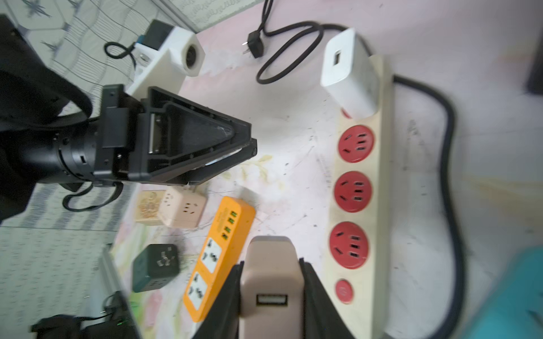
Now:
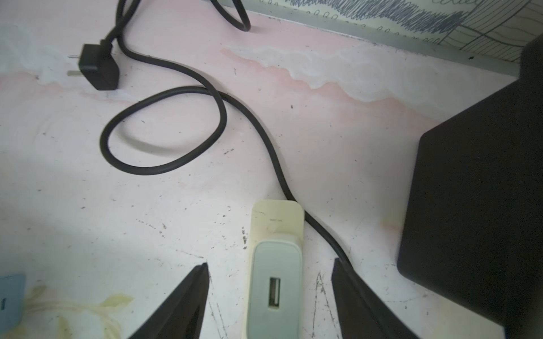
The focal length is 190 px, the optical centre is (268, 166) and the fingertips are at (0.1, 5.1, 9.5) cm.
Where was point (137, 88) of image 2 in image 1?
[272, 50]
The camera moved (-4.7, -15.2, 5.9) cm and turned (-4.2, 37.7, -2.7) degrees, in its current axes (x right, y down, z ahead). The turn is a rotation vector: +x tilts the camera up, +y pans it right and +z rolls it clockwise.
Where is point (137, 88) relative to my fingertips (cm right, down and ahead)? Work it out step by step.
Match in image 1: (272, 50)
Lens distortion: small, but non-square pixels can throw off triangulation
Depth ~ 22.2 cm
Right of the camera ~ -15.4 cm
Down from the camera ~ -8.5 cm
From the fingertips = (right, down, depth) - fingertips = (-15.4, -8.5, 22.2) - (0.1, 5.1, 9.5) = (-15.5, -13.6, 12.7) cm
Would closing now pinch that exact spot? no
